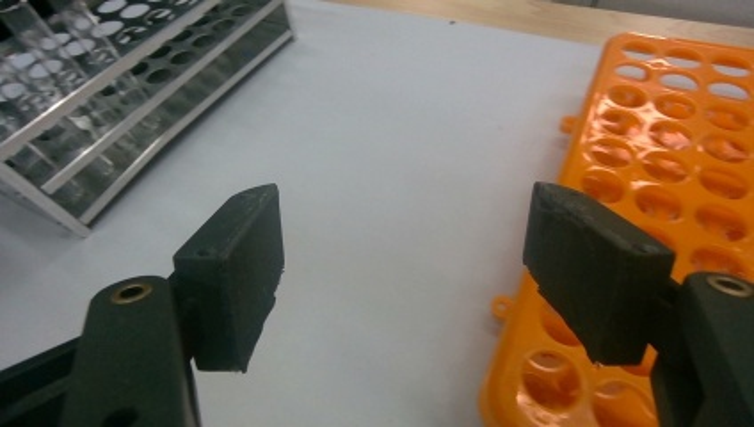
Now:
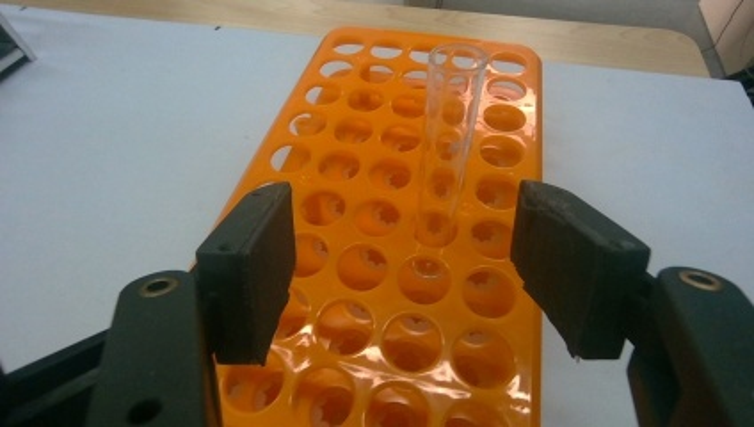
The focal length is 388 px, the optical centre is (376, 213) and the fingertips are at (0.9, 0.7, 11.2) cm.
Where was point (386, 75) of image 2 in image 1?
[687, 85]
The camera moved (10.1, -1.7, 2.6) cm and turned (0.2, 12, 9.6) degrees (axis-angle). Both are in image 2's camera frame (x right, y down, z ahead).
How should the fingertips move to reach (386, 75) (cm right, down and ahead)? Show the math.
In image 1: (687, 85)
Lens distortion: small
Corrected for the turn = (687, 85) rotated by (-0.2, -12, -9.6) degrees = (550, 64)
Parallax in x = 550 - 386 = 164 px
Pixels from centre = 550 - 376 = 174 px
Depth = (focal length * move right - pixels from centre * move ahead) / parallax = (388 * 10.1 - 174 * 2.6) / 164 = (3918.8 - 452.4) / 164 = 3466.4 / 164 = 21.1 cm
Right of the camera = (x - centre x) * depth / focal length = (386 - 376) * 21.1 / 388 = 0.5 cm
Down from the camera = (y - centre y) * depth / focal length = (75 - 213) * 21.1 / 388 = -7.5 cm
From the fingertips = (right, down, depth) - fingertips = (0.5, -7.5, 21.1) - (0.9, 0.7, 11.2) = (-0.4, -8.2, 9.9) cm
Between the fingers? no
